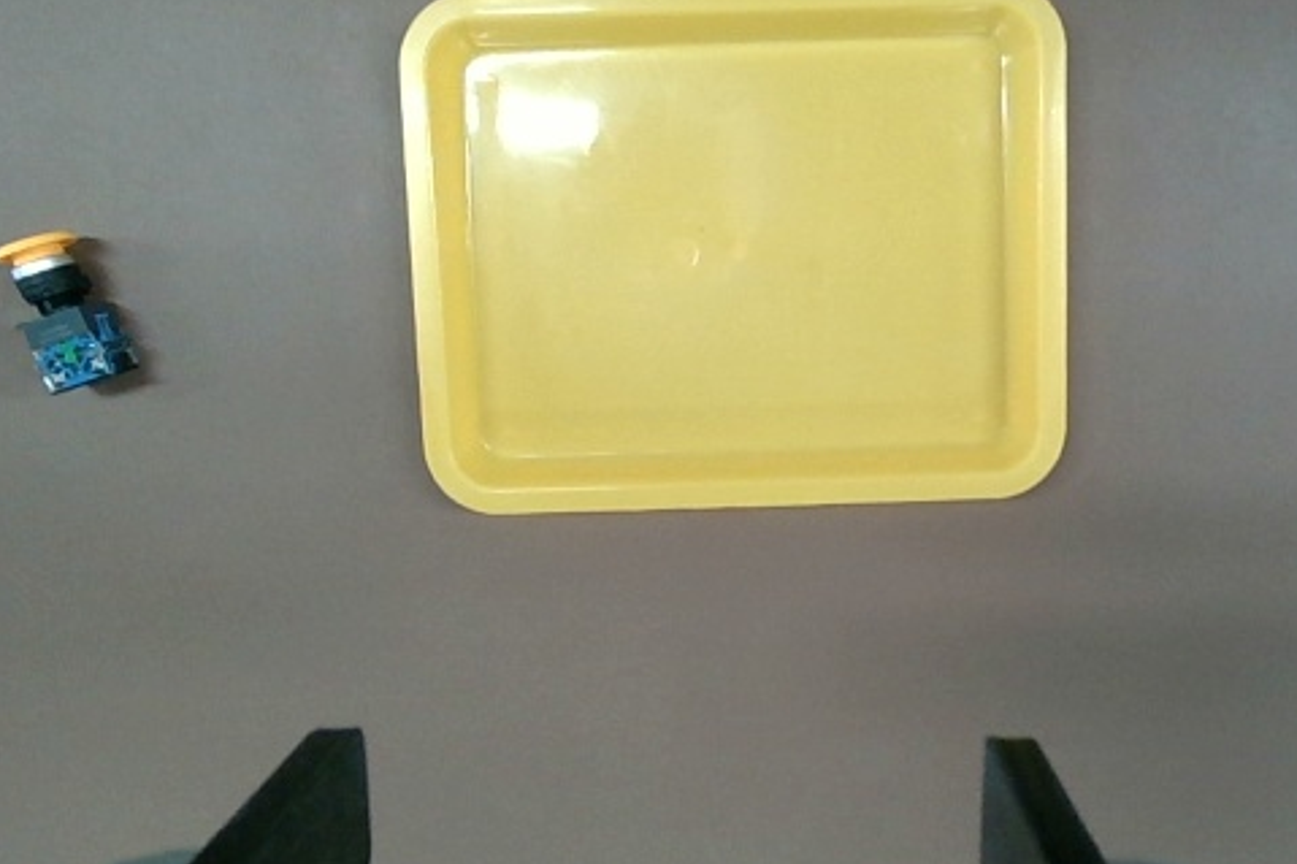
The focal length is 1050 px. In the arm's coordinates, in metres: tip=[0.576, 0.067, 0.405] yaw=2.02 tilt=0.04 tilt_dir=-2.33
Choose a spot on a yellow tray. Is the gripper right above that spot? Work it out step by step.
Yellow tray: at (440, 264)
Where the gripper would land: (738, 428)
Gap right in the image ≈ -0.151 m
Gap up in the image ≈ 0.090 m
Image right, in the arm's axes = (cos(yaw), sin(yaw)) = (cos(2.02), sin(2.02)) = (-0.434, 0.901)
Image up, in the arm's axes = (-sin(yaw), cos(yaw)) = (-0.901, -0.434)
Move = gap right × image right + gap up × image up = -0.151 × (-0.434, 0.901) + 0.090 × (-0.901, -0.434) = (-0.016, -0.175) m
Goal = tip + move = (0.576, 0.067) + (-0.016, -0.175) = (0.560, -0.108) m
Length of the move = √((-0.016)² + (-0.175)²) = 0.176 m
Lined up (within 0.02 m)? 0.176 ≥ 0.02, so no
